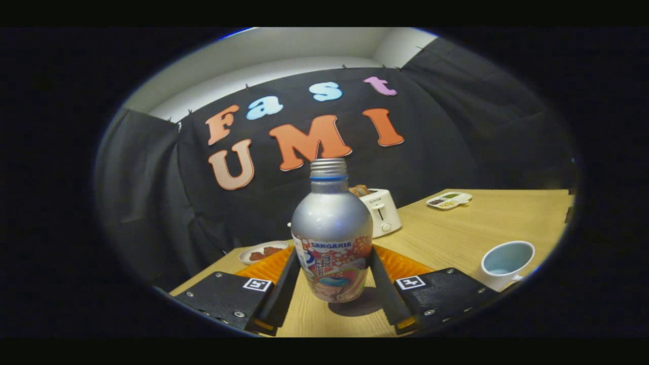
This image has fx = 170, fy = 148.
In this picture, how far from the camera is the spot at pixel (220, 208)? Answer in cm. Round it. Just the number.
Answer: 82
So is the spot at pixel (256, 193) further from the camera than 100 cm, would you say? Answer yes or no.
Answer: No
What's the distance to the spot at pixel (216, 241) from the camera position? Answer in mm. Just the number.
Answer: 806
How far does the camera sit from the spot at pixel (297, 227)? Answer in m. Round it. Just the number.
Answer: 0.11
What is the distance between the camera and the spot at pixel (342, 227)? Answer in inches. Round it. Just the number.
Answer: 4
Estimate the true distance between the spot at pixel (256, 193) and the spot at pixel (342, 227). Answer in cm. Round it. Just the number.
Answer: 81
